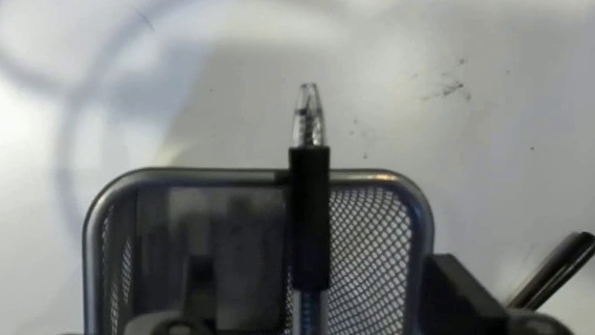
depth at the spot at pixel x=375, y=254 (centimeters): 20
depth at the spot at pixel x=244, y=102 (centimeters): 28
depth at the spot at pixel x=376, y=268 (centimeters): 20
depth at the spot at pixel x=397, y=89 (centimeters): 30
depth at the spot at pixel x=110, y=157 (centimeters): 27
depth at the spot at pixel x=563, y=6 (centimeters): 31
